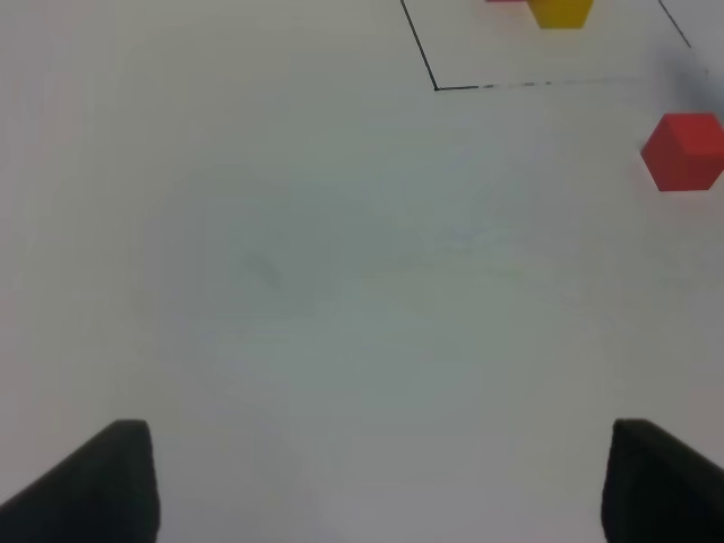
* **3D dist the point at (309, 395) to the point at (295, 215):** 5.0 inches
* **foreground pick, the point at (629, 451) vs the point at (23, 399):** The point at (629, 451)
* **camera depth of the point at (295, 215):** 17.6 inches
* **camera range to the point at (309, 395):** 14.8 inches
* **farther item, the point at (567, 48) vs the point at (341, 289):** The point at (567, 48)
* **the point at (500, 377) depth (from camera):** 15.5 inches
